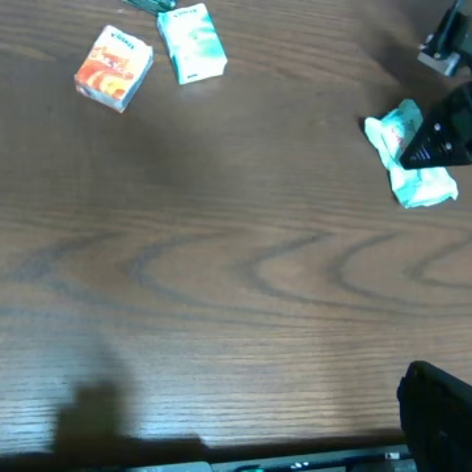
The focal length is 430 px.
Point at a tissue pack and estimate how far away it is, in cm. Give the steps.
Pixel: (184, 24)
Edge pixels: (169, 52), (216, 34)
Size in pixels = √((216 − 169)² + (52 − 34)²) = 50 px
Real size ≈ 5.4 cm
Distance from the camera = focal length × real size / size in pixels = 430 × 5.4 / 50 = 46.4 cm
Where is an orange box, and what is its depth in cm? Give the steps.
Pixel: (112, 72)
Edge pixels: (96, 99), (133, 37)
Size in pixels = √((133 − 96)² + (99 − 37)²) = 72 px
Real size ≈ 7.5 cm
Distance from the camera = focal length × real size / size in pixels = 430 × 7.5 / 72 = 44.8 cm
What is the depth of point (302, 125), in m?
0.474
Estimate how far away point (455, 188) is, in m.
0.464
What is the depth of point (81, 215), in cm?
40.9
